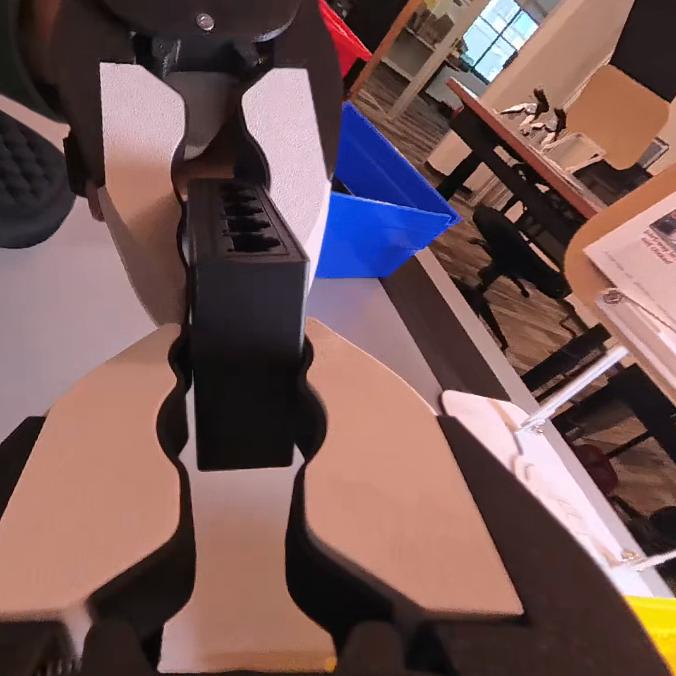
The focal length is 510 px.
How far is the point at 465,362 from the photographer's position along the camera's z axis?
613 mm

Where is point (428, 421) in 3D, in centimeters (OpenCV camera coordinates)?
(1.5, 1.5, 9.7)

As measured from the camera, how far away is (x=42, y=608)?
0.056 metres

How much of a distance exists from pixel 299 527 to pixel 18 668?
38 mm

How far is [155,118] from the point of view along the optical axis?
6.24 inches

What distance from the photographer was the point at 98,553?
0.206 ft

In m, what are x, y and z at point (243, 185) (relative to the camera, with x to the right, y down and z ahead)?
(-0.029, -0.044, 0.146)

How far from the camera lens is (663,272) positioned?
0.435m

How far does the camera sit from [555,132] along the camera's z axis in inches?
100.47

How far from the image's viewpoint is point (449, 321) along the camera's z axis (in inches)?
26.30

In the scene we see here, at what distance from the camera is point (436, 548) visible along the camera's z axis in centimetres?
7.3

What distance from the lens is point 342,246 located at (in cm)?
47.7

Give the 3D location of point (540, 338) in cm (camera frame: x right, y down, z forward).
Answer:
(133.4, 1.3, 389.8)
